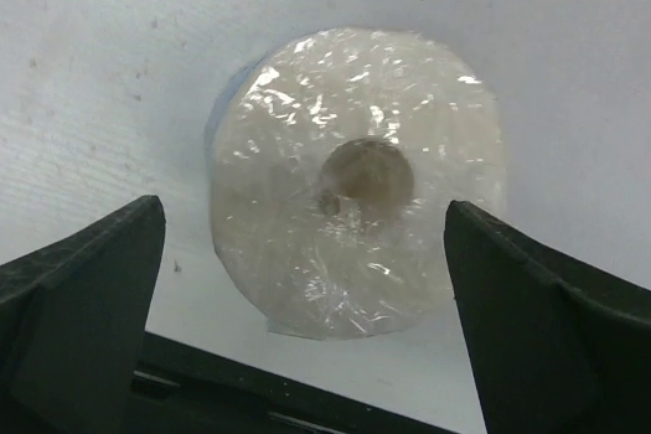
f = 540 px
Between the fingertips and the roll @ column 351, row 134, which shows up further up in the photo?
The roll @ column 351, row 134.
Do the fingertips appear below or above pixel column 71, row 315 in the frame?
Above.
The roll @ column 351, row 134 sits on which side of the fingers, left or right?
Right.
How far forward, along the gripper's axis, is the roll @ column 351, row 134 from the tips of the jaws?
3.4 cm.
